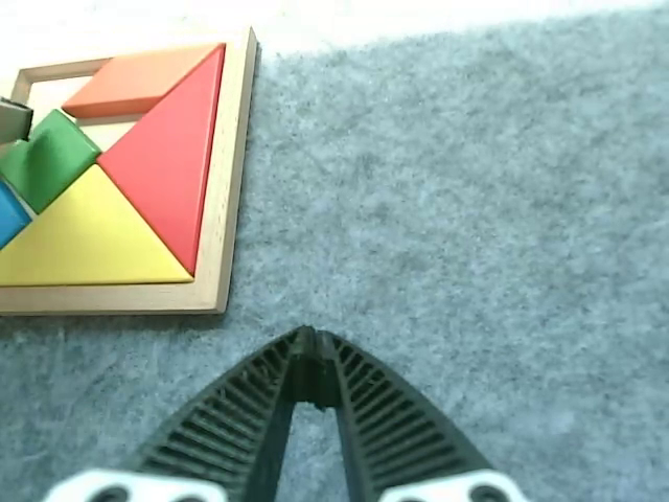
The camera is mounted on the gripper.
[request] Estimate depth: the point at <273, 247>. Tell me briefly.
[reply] Around 170 mm.
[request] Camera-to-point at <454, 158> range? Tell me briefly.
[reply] Somewhere near 167 mm.
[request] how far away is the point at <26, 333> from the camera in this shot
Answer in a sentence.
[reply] I'd estimate 179 mm.
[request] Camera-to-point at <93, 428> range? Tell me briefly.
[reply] 162 mm from the camera.
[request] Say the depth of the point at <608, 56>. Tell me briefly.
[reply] 167 mm, roughly.
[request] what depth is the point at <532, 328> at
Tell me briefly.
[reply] Close to 144 mm.
